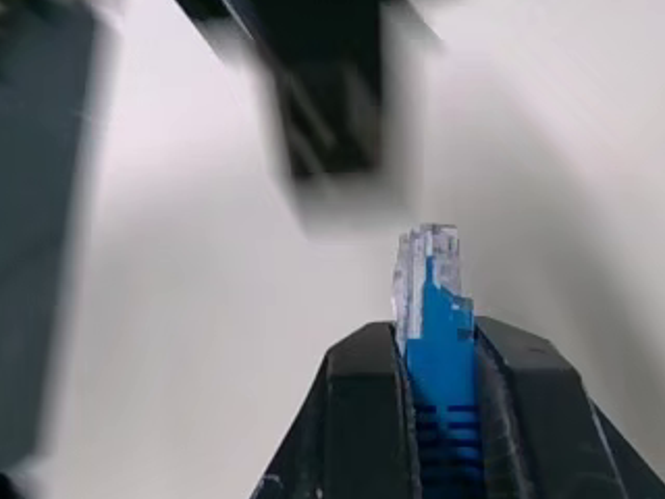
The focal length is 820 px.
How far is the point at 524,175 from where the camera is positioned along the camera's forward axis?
35.9 cm

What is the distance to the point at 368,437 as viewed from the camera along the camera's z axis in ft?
0.224

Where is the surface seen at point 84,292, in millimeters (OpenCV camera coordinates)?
(-121, 21, 401)

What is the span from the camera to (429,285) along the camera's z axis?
9.2 centimetres

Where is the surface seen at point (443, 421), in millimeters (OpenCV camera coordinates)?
(11, 17, 81)

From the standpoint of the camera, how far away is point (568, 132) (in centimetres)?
37.0

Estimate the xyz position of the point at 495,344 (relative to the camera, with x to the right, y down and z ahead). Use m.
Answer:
(0.017, 0.010, 0.083)

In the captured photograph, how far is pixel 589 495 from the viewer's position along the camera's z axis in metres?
0.063

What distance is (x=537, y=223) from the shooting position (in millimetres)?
340

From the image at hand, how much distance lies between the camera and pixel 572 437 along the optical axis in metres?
0.068

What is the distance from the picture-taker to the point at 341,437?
68 mm

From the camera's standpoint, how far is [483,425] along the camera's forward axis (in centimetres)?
7.7
